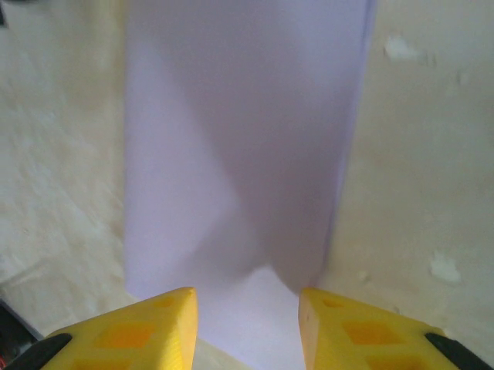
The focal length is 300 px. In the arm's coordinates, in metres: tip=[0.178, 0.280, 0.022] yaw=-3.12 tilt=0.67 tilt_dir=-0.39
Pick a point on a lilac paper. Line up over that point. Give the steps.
Lilac paper: pixel (244, 88)
Going straight down, the gripper lands at: (273, 283)
Offset right in the picture ≈ -0.012 m
Offset up in the picture ≈ 0.065 m
Picture right, in the arm's axes = (cos(yaw), sin(yaw)) = (cos(-3.12), sin(-3.12)) = (-1.000, -0.022)
Picture up, in the arm's axes = (-sin(yaw), cos(yaw)) = (0.022, -1.000)
Move = offset right × picture right + offset up × picture up = -0.012 × (-1.000, -0.022) + 0.065 × (0.022, -1.000) = (0.013, -0.065) m
New position = tip + move = (0.178, 0.280) + (0.013, -0.065) = (0.191, 0.215) m
Distance to move = √(0.013² + (-0.065)²) = 0.066 m
Lined up to begin with (within 0.02 m)? 0.066 ≥ 0.02, so no
